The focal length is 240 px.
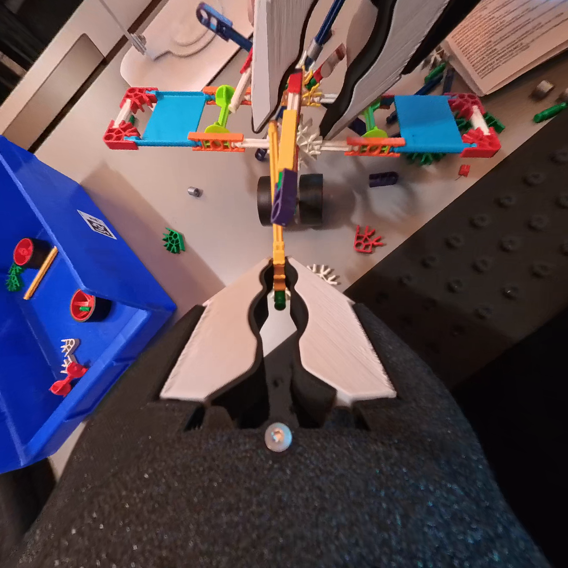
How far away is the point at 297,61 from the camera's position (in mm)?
118

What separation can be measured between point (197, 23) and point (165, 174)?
19.9cm

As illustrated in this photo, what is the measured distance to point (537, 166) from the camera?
6.53 inches

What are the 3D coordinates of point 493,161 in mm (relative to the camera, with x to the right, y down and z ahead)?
(168, -98, 191)

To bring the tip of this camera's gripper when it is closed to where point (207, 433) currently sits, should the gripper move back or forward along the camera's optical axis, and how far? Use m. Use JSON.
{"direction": "back", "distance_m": 0.100}

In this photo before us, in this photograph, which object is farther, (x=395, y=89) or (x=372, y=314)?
(x=395, y=89)

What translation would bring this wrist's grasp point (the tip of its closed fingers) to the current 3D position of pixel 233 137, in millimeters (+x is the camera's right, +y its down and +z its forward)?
(-33, -82, 6)

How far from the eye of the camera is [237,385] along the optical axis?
0.066m

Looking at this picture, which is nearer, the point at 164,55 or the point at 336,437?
the point at 336,437

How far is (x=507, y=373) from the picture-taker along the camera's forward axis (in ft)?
0.511

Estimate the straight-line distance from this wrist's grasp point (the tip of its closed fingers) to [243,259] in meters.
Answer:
0.105

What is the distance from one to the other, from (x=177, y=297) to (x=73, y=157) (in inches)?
11.81

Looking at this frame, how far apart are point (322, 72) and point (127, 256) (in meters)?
0.254

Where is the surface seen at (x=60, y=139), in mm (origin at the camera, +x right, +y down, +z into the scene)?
(-352, -228, 375)

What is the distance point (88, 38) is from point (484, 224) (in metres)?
0.632

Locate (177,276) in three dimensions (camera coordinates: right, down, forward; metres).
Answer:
(-0.120, -0.009, 0.269)

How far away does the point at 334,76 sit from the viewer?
246 mm

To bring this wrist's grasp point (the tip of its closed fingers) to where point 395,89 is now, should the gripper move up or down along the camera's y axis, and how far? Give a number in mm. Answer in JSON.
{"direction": "up", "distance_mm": 168}

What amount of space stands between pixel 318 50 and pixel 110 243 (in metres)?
0.261

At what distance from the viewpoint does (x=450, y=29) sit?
112mm

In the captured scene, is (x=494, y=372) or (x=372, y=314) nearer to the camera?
(x=372, y=314)

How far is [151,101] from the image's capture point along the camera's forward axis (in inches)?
7.03

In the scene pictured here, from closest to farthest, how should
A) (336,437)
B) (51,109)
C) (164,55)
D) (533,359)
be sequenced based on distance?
(336,437), (533,359), (164,55), (51,109)

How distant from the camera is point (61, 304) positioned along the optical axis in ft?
1.044

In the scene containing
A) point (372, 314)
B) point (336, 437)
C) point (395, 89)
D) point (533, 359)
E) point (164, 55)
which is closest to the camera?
point (336, 437)

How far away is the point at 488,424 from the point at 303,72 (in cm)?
23.9

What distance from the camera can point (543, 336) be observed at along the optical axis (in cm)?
15.2
